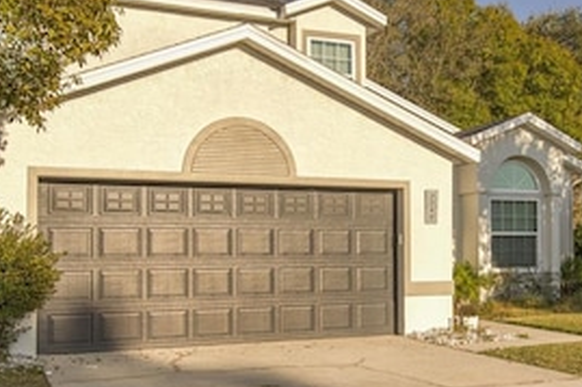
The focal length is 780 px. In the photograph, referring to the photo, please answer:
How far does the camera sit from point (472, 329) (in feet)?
41.3

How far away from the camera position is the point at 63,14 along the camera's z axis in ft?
25.8

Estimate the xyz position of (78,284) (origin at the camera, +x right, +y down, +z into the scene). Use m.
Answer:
(-2.82, 1.24, 10.91)

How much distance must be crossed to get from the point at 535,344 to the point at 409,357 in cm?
232

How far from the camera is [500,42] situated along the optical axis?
31.4 meters

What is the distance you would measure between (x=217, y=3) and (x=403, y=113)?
498cm

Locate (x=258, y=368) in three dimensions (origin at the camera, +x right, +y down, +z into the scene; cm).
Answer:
(-38, 217, 967)

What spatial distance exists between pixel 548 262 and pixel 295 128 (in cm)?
912

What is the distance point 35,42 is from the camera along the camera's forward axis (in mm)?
8145

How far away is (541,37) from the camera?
35.0 metres

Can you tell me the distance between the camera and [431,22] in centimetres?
2942

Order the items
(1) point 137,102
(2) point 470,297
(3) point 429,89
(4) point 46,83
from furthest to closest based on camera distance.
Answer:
(3) point 429,89 → (2) point 470,297 → (1) point 137,102 → (4) point 46,83

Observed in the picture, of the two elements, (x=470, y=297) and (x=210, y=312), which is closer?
(x=210, y=312)

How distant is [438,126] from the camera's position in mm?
13624

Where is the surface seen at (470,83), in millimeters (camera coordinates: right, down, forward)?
(7093, -4335, 30436)

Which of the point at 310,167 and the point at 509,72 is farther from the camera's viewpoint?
the point at 509,72

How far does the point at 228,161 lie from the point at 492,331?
17.3 feet

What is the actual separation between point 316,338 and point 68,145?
458cm

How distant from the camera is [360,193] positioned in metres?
12.6

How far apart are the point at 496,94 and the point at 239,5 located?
17452mm

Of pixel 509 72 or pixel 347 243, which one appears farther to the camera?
pixel 509 72

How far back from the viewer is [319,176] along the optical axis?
12178mm

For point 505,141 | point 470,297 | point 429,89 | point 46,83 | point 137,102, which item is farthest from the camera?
point 429,89
